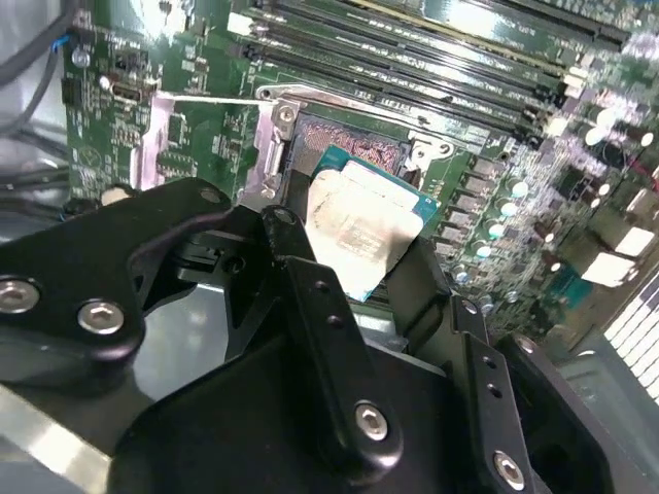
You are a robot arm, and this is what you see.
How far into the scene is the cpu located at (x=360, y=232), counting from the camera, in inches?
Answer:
The depth is 6.0 inches.
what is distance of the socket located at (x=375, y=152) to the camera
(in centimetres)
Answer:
About 21.0 centimetres.
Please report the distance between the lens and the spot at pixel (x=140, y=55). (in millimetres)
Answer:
Close to 190 millimetres.
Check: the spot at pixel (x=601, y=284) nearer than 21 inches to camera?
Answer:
yep
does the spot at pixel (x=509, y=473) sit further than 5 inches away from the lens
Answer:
nope
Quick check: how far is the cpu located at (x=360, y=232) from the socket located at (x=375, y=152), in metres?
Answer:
About 0.072 metres.
